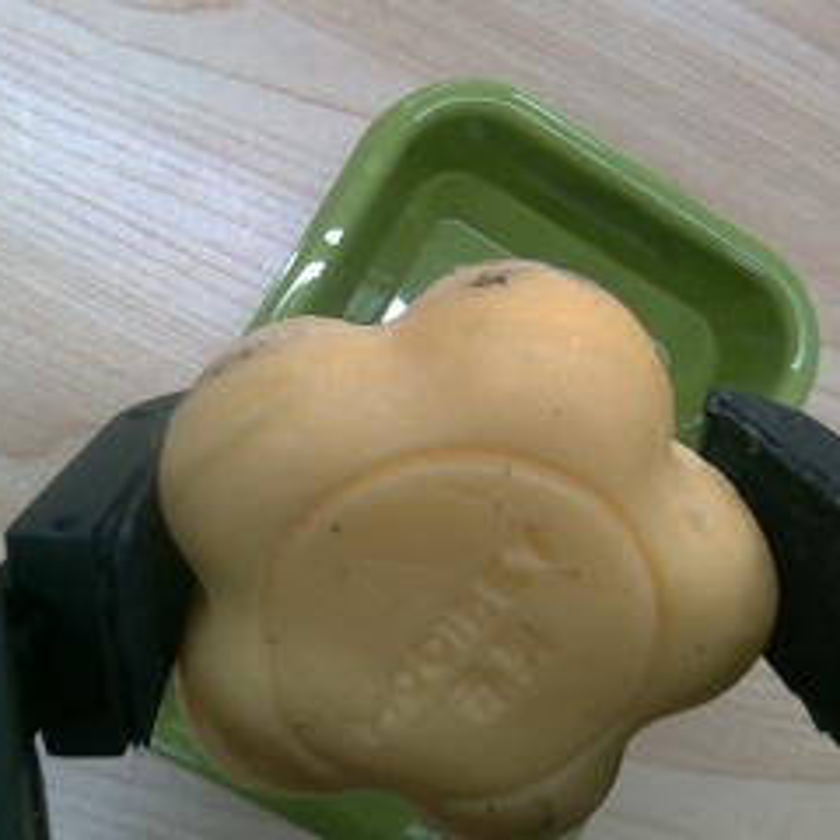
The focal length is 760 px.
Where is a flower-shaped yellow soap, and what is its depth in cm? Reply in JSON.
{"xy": [481, 565], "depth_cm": 6.4}
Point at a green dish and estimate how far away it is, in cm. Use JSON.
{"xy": [477, 183], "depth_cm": 15.2}
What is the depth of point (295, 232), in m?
0.162
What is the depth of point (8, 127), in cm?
15.7
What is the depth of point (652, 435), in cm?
6.5
